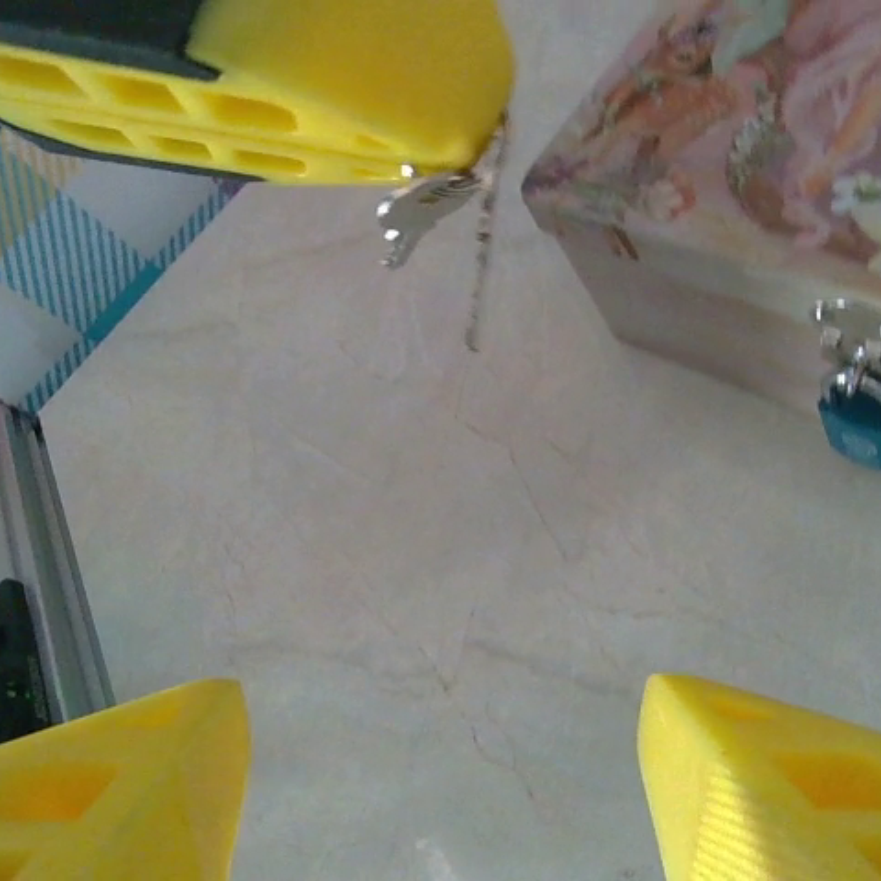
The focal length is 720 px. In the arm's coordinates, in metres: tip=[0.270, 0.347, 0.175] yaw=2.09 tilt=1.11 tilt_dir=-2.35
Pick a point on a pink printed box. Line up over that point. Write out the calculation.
Pink printed box: at (775, 156)
Going straight down, the gripper lands at: (709, 826)
Offset right in the picture ≈ 0.071 m
Offset up in the picture ≈ 0.154 m
Picture right, in the arm's axes = (cos(yaw), sin(yaw)) = (cos(2.09), sin(2.09)) = (-0.496, 0.868)
Picture up, in the arm's axes = (-sin(yaw), cos(yaw)) = (-0.868, -0.496)
Move = offset right * picture right + offset up * picture up = 0.071 * (-0.496, 0.868) + 0.154 * (-0.868, -0.496) = (-0.169, -0.015) m
Goal = tip + move = (0.270, 0.347) + (-0.169, -0.015) = (0.101, 0.332) m
Length of the move = sqrt((-0.169)^2 + (-0.015)^2) = 0.170 m
Lined up already (within 0.02 m)? 0.170 >= 0.02, so no
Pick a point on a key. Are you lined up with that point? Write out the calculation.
Key: at (412, 210)
Going straight down, the gripper lands at: (709, 826)
Offset right in the picture ≈ 0.012 m, after correcting for the viewing angle (in raw pixels, the point is left of the landing spot)
Offset up in the picture ≈ 0.060 m
Picture right, in the arm's axes = (cos(yaw), sin(yaw)) = (cos(2.09), sin(2.09)) = (-0.496, 0.868)
Picture up, in the arm's axes = (-sin(yaw), cos(yaw)) = (-0.868, -0.496)
Move = offset right * picture right + offset up * picture up = 0.012 * (-0.496, 0.868) + 0.060 * (-0.868, -0.496) = (-0.058, -0.019) m
Goal = tip + move = (0.270, 0.347) + (-0.058, -0.019) = (0.212, 0.328) m
Length of the move = sqrt((-0.058)^2 + (-0.019)^2) = 0.061 m
Lined up (within 0.02 m)? 0.061 >= 0.02, so no
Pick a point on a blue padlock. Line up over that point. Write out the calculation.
Blue padlock: at (872, 430)
Going straight down, the gripper lands at: (709, 826)
Offset right in the picture ≈ 0.072 m
Offset up in the picture ≈ 0.090 m
Picture right, in the arm's axes = (cos(yaw), sin(yaw)) = (cos(2.09), sin(2.09)) = (-0.496, 0.868)
Picture up, in the arm's axes = (-sin(yaw), cos(yaw)) = (-0.868, -0.496)
Move = offset right * picture right + offset up * picture up = 0.072 * (-0.496, 0.868) + 0.090 * (-0.868, -0.496) = (-0.114, 0.018) m
Goal = tip + move = (0.270, 0.347) + (-0.114, 0.018) = (0.156, 0.365) m
Length of the move = sqrt((-0.114)^2 + 0.018^2) = 0.115 m
Lined up already (within 0.02 m)? 0.115 >= 0.02, so no
